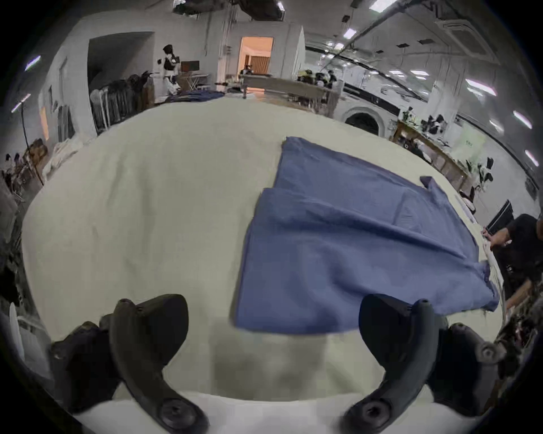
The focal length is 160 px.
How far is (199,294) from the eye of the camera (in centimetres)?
11.8

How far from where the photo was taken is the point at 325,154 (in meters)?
0.303

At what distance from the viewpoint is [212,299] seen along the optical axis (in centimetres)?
11.7

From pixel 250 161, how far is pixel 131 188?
7.98 inches

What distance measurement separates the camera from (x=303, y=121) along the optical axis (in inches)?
21.19

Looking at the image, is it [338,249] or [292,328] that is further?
[338,249]

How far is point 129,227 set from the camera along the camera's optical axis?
0.467 feet

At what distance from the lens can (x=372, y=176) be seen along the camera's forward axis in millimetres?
285

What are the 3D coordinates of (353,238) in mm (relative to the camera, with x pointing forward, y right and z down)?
(176, 98, 26)

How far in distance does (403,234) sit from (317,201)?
14.1 cm

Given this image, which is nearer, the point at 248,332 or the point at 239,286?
the point at 248,332

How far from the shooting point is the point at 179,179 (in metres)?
0.207

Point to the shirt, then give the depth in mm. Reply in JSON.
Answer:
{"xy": [337, 250], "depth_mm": 162}

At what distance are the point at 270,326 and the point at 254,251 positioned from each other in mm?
70

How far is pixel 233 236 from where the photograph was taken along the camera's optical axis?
0.161m

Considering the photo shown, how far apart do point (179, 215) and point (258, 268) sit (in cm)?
11.0

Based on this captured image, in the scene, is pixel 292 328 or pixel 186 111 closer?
pixel 292 328

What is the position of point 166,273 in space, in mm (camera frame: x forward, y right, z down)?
(122, -97, 52)
